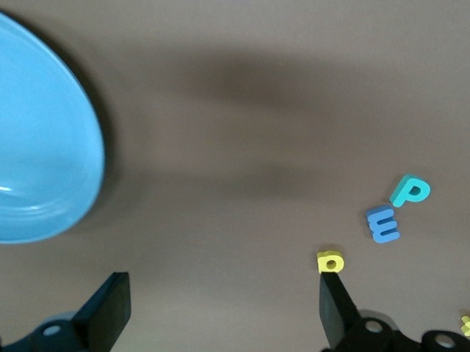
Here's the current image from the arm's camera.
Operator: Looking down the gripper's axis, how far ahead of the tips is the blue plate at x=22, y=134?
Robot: 10.7 cm.
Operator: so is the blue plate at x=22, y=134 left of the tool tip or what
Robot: Yes.
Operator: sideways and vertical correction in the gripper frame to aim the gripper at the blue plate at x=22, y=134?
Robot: 17.1 cm left and 7.0 cm up.
